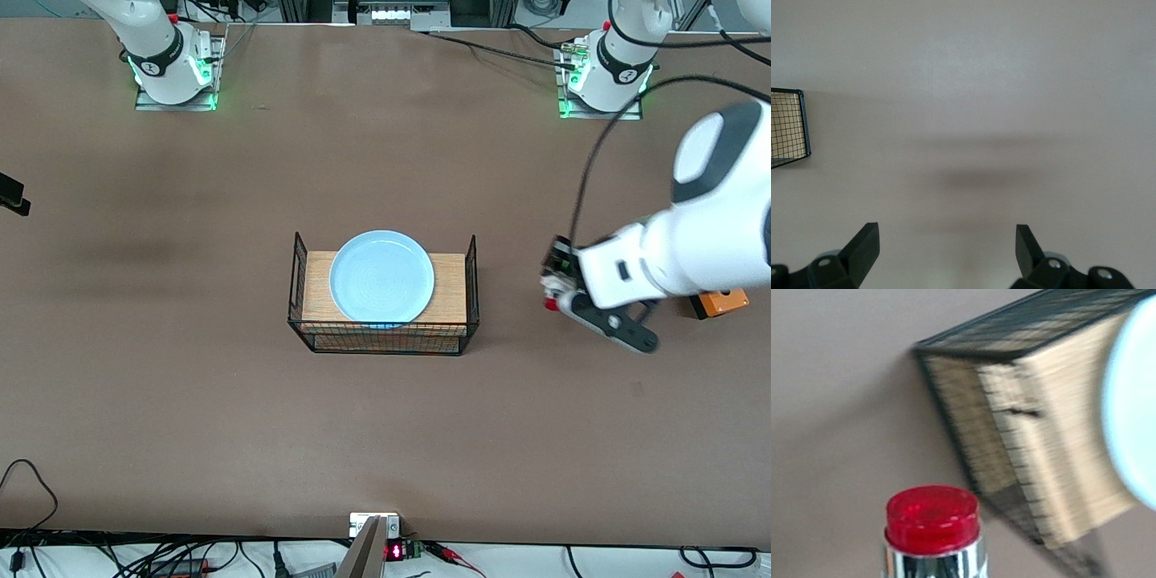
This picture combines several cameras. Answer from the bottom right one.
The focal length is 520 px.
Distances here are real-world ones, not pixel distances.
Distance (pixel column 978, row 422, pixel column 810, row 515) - 178 mm
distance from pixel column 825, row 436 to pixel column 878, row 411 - 52 mm
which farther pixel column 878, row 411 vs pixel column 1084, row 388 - pixel column 878, row 411
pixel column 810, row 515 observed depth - 470 mm
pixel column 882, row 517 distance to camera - 491 mm
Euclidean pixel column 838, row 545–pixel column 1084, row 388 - 275 mm
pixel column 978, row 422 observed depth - 429 mm
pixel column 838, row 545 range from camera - 483 mm
